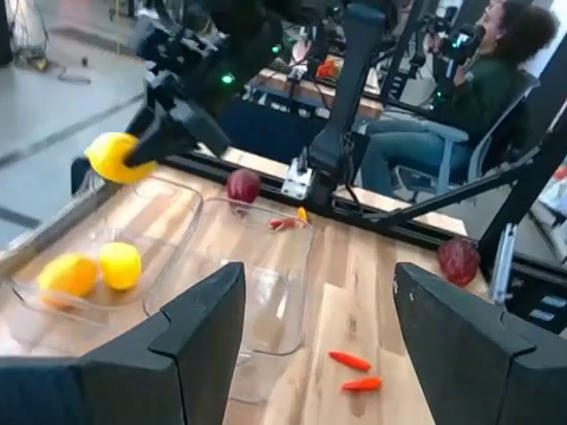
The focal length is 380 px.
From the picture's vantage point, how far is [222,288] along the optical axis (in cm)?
8.6

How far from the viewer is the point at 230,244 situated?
66.1cm

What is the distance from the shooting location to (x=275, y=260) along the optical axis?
2.150 feet

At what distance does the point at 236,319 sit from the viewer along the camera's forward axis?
0.306 ft

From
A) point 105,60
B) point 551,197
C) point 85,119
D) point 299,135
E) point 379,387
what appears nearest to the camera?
point 379,387

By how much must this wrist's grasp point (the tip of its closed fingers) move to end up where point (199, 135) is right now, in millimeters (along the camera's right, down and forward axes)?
(-89, -91, 244)

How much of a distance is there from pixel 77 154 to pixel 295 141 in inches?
59.13

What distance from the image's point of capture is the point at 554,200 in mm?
3165

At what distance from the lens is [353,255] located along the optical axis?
718 mm

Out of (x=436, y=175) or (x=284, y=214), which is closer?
(x=284, y=214)

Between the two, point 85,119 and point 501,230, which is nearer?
point 501,230

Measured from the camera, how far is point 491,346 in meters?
0.06

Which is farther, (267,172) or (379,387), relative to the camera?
(267,172)

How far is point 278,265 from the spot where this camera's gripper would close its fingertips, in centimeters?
54.1

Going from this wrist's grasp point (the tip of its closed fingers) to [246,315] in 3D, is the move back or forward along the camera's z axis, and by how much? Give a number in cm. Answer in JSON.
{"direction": "forward", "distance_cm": 43.0}

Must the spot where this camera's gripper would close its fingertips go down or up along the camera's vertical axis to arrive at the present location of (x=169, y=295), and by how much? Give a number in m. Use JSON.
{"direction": "down", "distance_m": 0.097}

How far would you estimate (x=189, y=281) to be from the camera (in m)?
0.57

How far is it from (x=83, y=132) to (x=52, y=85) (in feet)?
2.90

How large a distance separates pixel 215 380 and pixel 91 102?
3.48 m

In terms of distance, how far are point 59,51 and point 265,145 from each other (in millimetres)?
3200

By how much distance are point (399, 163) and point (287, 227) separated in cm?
141.7

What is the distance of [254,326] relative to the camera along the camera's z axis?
1.732 feet

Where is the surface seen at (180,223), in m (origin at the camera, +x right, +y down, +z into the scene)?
(-0.181, 0.020, 0.674)

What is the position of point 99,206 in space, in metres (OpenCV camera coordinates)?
(-0.317, -0.011, 0.662)

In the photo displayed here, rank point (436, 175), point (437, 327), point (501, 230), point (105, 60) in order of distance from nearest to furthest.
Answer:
point (437, 327), point (501, 230), point (436, 175), point (105, 60)

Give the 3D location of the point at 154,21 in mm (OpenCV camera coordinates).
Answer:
(-116, -171, 344)

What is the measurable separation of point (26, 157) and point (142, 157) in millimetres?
2284
